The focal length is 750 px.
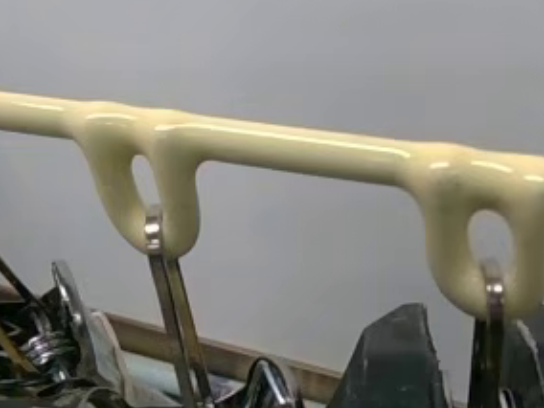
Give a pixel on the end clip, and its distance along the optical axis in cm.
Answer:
(483, 364), 8.8 cm

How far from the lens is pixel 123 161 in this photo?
4.34 inches

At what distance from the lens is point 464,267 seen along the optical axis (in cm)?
8.8

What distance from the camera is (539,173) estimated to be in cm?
8.0

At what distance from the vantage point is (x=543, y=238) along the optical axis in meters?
0.081

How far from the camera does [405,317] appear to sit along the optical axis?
8.7 centimetres

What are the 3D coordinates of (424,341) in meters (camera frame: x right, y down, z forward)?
(0.017, 0.015, 0.081)

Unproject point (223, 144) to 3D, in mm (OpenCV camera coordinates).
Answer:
(-6, -8, 99)

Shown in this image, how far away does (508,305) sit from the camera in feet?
0.278

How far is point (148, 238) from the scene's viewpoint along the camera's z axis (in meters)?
0.114

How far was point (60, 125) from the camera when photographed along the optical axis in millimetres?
114
